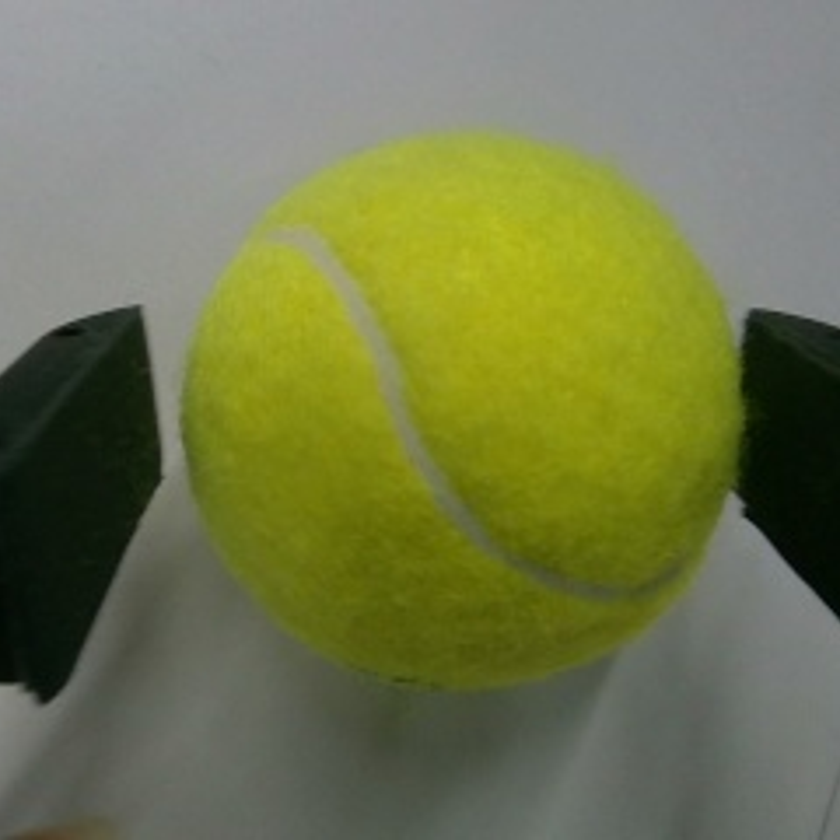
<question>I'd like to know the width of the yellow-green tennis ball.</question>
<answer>I'd put it at 52 millimeters.</answer>
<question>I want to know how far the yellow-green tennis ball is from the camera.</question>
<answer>Roughly 64 millimeters.</answer>
